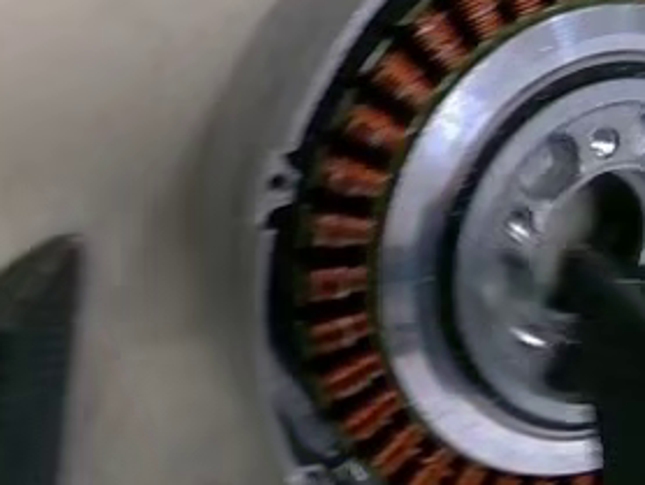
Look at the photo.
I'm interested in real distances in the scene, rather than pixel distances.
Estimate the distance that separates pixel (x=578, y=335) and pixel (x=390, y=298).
Best guess: 0.8 inches.
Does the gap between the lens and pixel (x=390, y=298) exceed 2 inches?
yes
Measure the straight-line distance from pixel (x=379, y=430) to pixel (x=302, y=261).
That's roughly 0.9 inches.
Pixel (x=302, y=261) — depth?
I'd say 4.3 inches.
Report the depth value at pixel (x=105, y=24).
4.4 inches.
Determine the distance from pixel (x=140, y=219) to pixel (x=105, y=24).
1.0 inches
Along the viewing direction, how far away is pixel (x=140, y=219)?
I'd say 4.6 inches.
